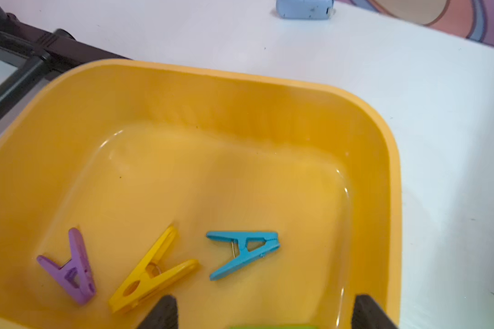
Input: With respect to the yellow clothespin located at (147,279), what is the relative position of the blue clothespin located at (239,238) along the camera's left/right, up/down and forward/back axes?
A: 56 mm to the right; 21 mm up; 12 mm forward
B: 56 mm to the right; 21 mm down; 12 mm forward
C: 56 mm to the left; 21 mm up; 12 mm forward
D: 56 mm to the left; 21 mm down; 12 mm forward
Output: A: 56 mm to the right; 21 mm up; 12 mm forward
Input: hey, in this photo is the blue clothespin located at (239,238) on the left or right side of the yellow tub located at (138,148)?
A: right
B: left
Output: A: right
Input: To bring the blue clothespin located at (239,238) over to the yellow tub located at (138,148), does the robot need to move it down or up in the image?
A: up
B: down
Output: A: up
